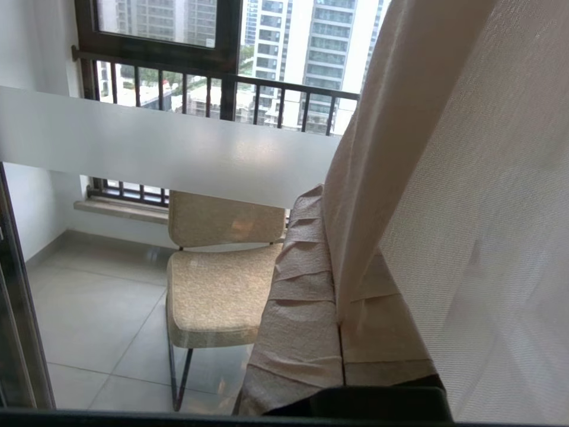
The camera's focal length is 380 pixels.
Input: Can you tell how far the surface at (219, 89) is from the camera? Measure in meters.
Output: approximately 1.83 metres
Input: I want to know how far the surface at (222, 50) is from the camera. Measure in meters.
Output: approximately 1.77 metres
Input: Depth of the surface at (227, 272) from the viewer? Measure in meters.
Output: approximately 1.51 metres
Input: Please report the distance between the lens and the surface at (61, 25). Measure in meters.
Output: approximately 1.72 metres
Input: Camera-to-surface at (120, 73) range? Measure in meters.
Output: approximately 1.84 metres
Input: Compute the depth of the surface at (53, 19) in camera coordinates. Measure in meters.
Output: approximately 1.69 metres
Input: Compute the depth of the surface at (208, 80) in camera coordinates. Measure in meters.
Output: approximately 1.82 metres
